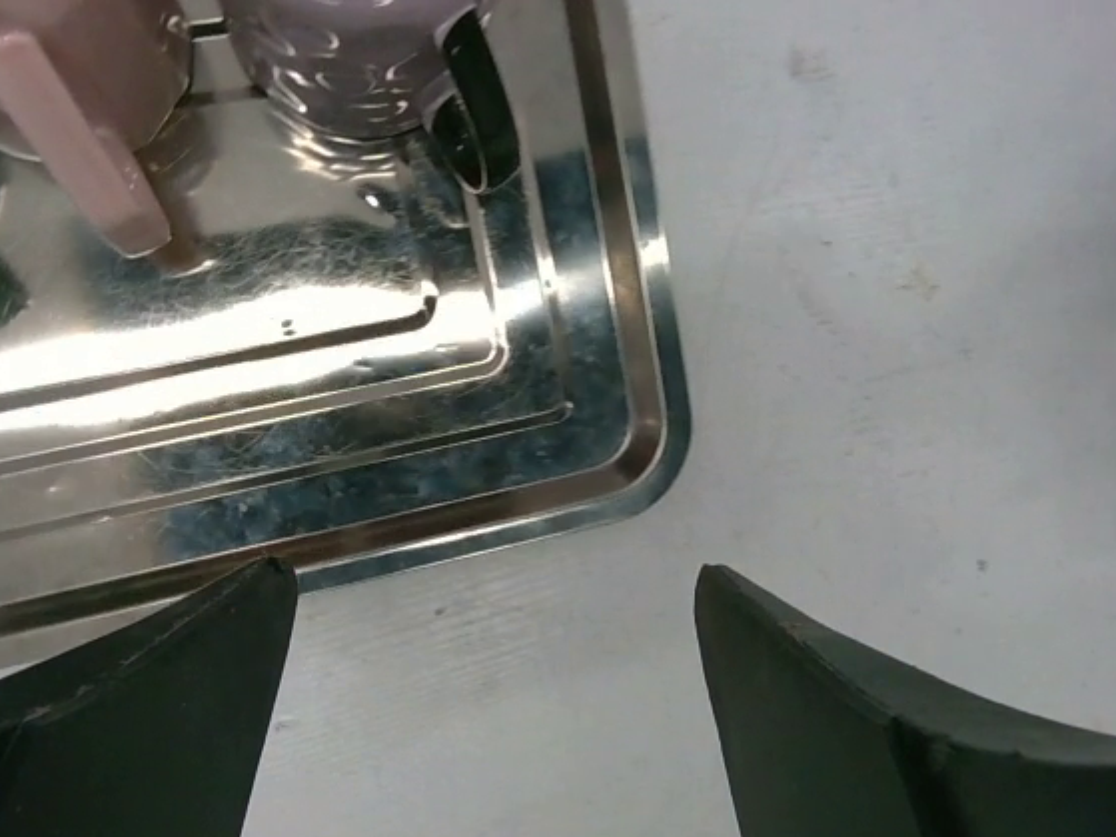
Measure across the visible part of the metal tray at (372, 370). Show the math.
True size ≈ 17.7 cm
Edges: (196, 78), (304, 586)
Size in the image = √((304 - 196)² + (586 - 78)²) = 519 px
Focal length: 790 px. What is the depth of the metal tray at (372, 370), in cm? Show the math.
Depth = focal length × true size / size in the image = 790 × 17.7 / 519 = 26.9 cm
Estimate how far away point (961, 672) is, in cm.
34.9
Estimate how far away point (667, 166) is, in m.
0.29
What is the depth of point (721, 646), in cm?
13.1
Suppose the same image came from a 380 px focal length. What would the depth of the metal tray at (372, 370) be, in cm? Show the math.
Depth = focal length × true size / size in the image = 380 × 17.7 / 519 = 13.0 cm
